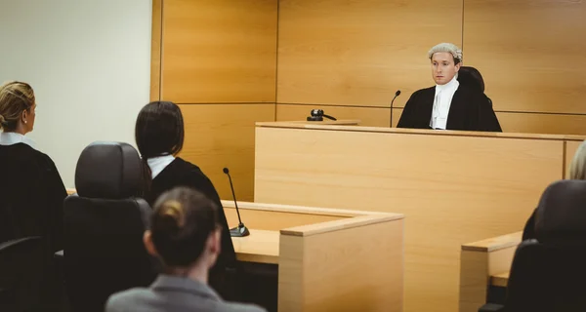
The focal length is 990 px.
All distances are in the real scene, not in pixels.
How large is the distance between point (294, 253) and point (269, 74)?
4.69 metres

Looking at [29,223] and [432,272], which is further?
[432,272]

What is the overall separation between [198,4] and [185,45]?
1.16ft

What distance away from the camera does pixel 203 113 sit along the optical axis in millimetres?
7363

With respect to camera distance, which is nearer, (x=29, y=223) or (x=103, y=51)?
(x=29, y=223)

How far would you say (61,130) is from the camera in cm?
671

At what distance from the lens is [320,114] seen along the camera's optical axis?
655cm

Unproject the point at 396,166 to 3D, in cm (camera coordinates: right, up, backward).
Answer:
(56, -6, -543)

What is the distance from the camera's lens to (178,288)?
204cm

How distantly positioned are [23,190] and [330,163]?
6.19ft

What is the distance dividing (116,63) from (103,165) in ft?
10.5

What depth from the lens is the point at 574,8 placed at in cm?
725

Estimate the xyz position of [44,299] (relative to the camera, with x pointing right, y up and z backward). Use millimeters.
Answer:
(-1117, -647, -4461)

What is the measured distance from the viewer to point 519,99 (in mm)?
7492

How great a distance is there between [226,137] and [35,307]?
341 cm

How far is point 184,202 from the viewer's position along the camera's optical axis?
6.95 feet

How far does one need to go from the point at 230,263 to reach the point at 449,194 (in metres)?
1.79

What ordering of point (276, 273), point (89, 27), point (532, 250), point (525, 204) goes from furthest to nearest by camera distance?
1. point (89, 27)
2. point (525, 204)
3. point (276, 273)
4. point (532, 250)

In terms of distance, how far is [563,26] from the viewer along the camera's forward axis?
730cm

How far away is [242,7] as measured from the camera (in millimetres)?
7797

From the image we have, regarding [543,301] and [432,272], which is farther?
[432,272]

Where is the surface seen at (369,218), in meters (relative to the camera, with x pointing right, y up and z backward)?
(0.32, -0.26, -4.16)

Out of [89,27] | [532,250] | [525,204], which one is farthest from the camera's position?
[89,27]
